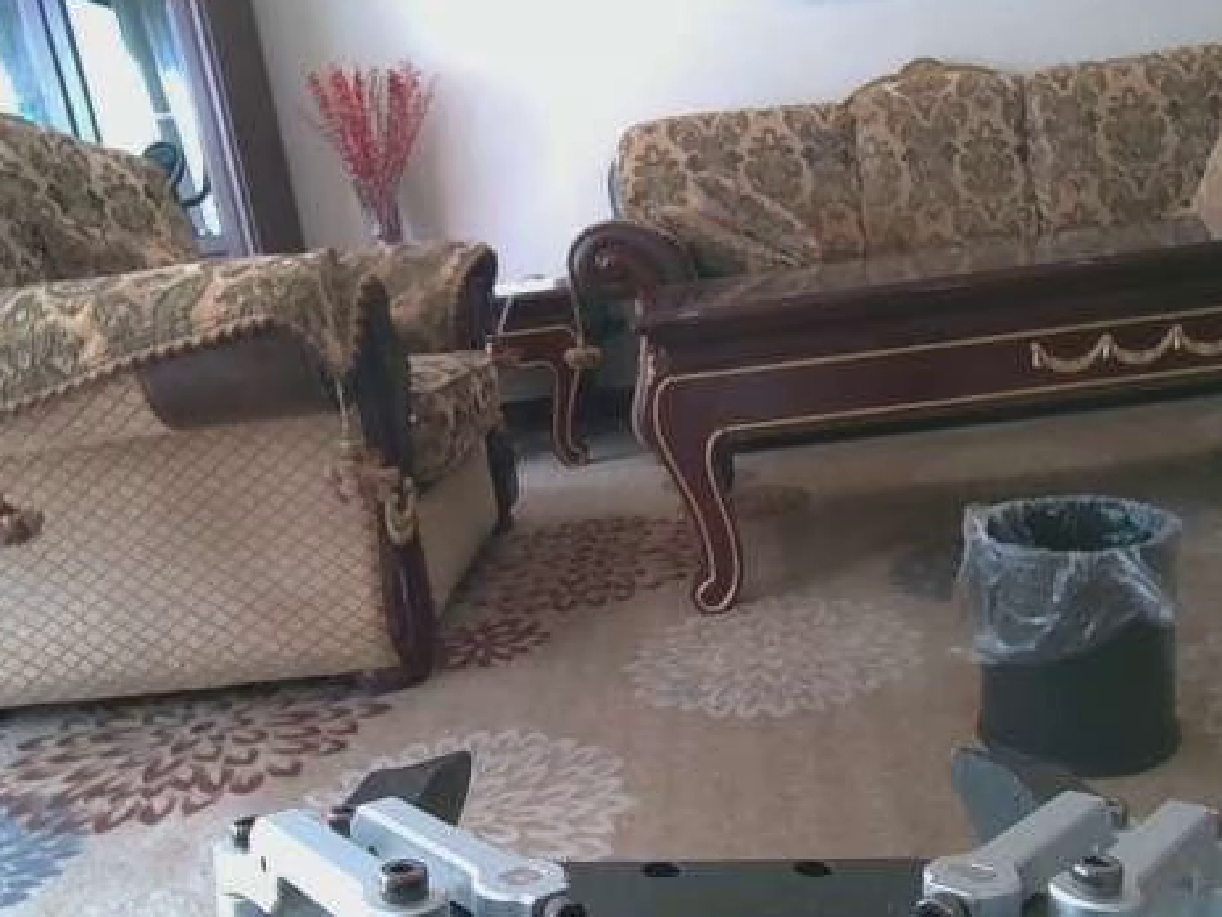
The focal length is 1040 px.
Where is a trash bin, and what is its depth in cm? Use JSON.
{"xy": [1067, 578], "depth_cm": 107.8}
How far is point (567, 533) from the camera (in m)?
2.341
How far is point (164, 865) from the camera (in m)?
1.216
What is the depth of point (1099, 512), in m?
1.249
